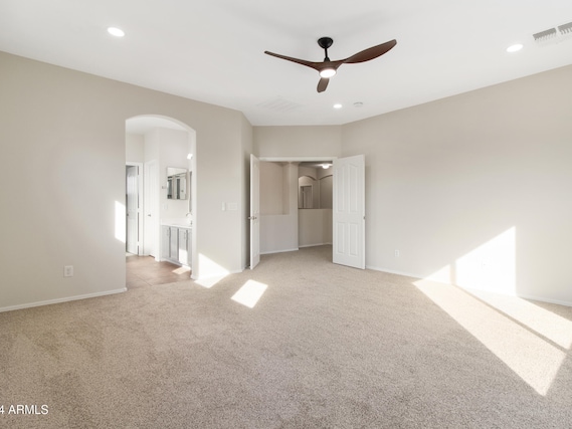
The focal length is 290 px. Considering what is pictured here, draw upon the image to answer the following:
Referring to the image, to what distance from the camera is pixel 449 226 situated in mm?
4194

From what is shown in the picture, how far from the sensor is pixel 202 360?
218cm

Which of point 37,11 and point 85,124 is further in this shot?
point 85,124

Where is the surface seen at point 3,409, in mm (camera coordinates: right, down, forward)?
(-1598, 1108, 1698)

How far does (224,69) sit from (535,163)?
3.99 m

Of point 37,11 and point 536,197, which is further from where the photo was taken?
point 536,197

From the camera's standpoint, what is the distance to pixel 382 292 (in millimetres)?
3794

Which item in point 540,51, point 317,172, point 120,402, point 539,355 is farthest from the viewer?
point 317,172

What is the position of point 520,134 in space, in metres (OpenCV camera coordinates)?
(3.00, -1.03, 3.51)

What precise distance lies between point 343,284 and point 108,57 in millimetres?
4056

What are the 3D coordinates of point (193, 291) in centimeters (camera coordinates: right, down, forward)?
(-123, 104, 391)

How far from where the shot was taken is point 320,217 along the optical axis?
8.29 m

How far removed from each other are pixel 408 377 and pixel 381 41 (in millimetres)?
2991

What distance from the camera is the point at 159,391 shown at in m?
1.82

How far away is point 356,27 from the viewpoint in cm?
259

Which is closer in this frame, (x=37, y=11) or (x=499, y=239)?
(x=37, y=11)

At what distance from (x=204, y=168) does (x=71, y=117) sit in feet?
5.62

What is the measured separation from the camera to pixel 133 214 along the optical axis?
700 centimetres

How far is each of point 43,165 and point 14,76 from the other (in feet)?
3.14

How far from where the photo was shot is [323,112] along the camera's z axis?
4948 millimetres

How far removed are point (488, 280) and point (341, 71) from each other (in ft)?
11.1

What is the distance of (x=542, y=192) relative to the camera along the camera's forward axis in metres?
3.36

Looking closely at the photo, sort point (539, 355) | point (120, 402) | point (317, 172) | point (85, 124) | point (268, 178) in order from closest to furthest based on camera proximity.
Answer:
point (120, 402) < point (539, 355) < point (85, 124) < point (268, 178) < point (317, 172)
